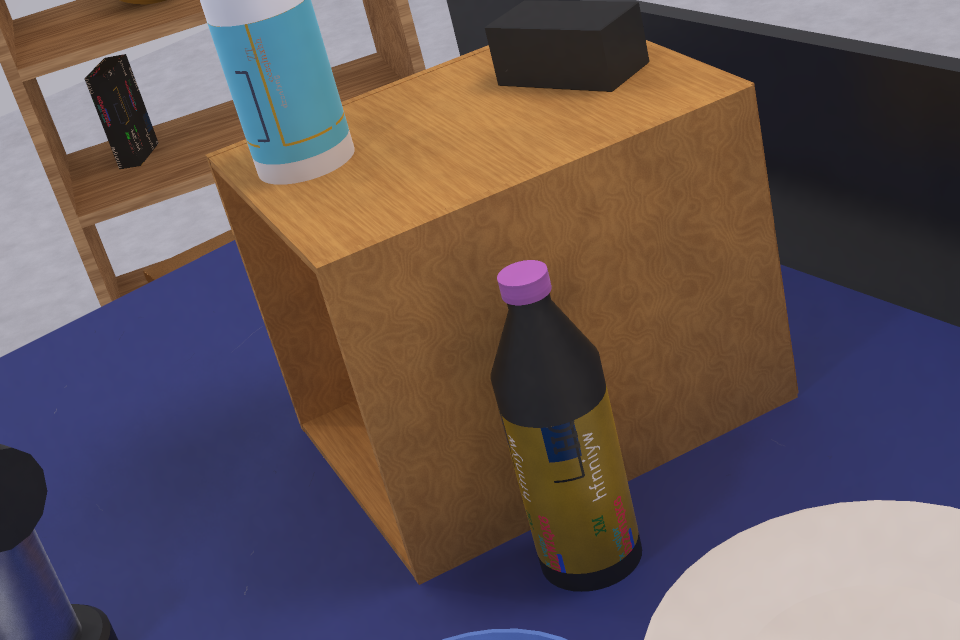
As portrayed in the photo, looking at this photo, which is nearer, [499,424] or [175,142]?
[499,424]

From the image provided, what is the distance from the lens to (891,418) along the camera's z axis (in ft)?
3.31

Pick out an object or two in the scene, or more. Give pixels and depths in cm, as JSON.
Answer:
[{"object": "bottle", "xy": [562, 438], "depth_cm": 86.9}]

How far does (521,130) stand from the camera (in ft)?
3.16

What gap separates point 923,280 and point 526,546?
440mm

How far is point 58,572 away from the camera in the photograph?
1079mm

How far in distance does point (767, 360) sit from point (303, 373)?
0.36 m

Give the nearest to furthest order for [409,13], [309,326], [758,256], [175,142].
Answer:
[758,256] < [309,326] < [409,13] < [175,142]

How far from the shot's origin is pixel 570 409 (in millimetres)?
861

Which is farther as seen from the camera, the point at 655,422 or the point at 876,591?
the point at 655,422

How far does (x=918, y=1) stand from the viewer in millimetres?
4043

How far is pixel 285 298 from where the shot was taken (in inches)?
44.01

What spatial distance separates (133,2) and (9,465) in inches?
55.25

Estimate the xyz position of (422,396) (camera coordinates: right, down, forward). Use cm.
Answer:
(-3.6, 4.8, 91.7)

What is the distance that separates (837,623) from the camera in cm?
84.9

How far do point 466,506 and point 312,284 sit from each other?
0.25 metres

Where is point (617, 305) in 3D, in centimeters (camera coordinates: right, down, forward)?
(9.0, -1.0, 95.6)

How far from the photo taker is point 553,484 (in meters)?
0.89
